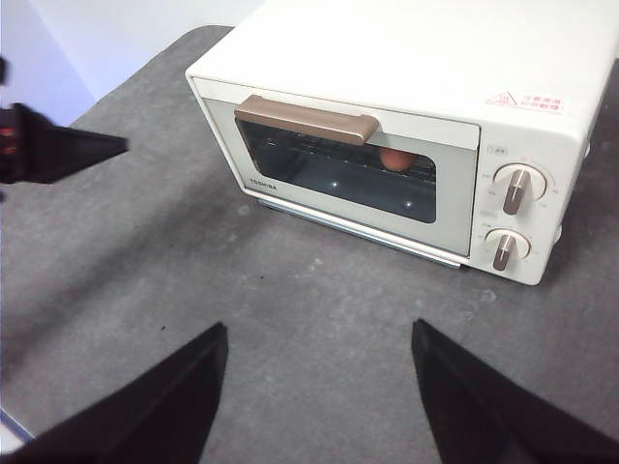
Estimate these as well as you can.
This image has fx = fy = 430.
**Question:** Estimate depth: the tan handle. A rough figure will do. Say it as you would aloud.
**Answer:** Three hundred fifty-nine millimetres

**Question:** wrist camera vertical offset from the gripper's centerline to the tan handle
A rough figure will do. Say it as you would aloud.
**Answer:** Twenty-five millimetres up

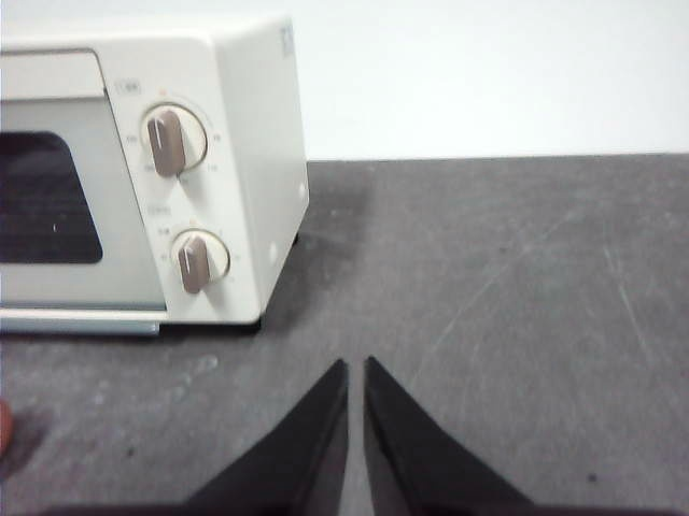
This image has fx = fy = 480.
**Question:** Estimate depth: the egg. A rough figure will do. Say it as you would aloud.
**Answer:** Two hundred sixty-five millimetres

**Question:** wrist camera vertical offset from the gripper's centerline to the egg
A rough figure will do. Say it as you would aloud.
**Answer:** One hundred six millimetres down

